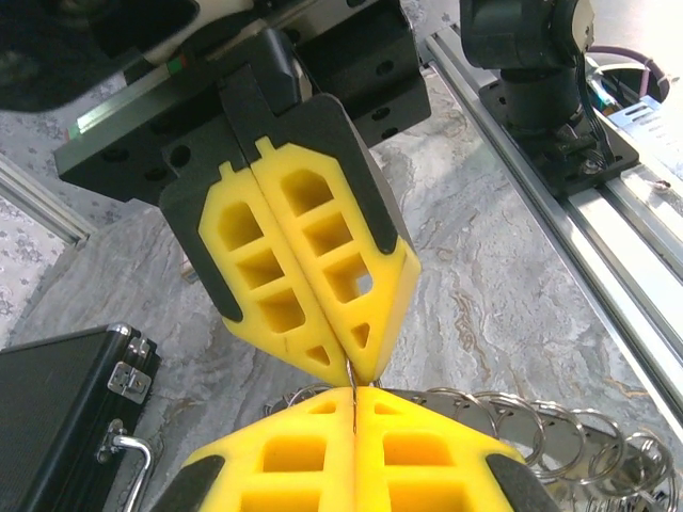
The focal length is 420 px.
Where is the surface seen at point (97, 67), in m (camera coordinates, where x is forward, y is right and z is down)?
(0.083, -0.050, -0.038)

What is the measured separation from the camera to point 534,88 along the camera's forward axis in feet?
1.16

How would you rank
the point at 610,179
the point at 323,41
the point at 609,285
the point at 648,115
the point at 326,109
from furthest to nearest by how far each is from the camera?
1. the point at 648,115
2. the point at 610,179
3. the point at 609,285
4. the point at 323,41
5. the point at 326,109

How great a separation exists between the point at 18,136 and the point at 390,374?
739mm

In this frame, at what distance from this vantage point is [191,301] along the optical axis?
47.9 centimetres

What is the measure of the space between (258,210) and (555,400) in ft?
0.77

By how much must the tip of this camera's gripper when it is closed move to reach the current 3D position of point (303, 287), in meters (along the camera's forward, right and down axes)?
(0.010, -0.012, -0.027)

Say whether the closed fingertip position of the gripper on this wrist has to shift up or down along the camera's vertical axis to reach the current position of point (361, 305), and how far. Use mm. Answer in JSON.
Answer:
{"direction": "up", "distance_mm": 23}

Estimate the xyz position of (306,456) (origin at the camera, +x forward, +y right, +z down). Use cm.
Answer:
(7.3, -0.7, 3.5)

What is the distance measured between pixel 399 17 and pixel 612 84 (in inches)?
15.37

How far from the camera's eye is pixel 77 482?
329 millimetres

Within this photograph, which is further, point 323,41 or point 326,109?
point 323,41

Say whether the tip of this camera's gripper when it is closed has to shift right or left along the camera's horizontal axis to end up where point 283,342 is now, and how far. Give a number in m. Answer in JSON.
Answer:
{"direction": "left", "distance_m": 0.017}

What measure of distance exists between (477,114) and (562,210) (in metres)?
0.18

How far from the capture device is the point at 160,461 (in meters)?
0.35

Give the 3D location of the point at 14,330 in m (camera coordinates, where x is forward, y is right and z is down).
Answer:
(0.633, -0.509, 0.112)

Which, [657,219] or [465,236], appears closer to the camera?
[657,219]

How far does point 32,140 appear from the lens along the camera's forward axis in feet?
2.26

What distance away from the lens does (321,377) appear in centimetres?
10.6

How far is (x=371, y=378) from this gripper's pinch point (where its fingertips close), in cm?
1.4

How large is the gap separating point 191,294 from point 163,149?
1.344 feet

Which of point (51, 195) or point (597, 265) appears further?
point (51, 195)

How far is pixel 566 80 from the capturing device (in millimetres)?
347

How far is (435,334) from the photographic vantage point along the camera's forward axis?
1.041 feet

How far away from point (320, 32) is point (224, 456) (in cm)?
10.1

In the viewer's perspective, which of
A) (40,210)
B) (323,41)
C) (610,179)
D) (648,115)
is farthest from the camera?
(40,210)

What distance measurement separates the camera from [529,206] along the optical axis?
355 millimetres
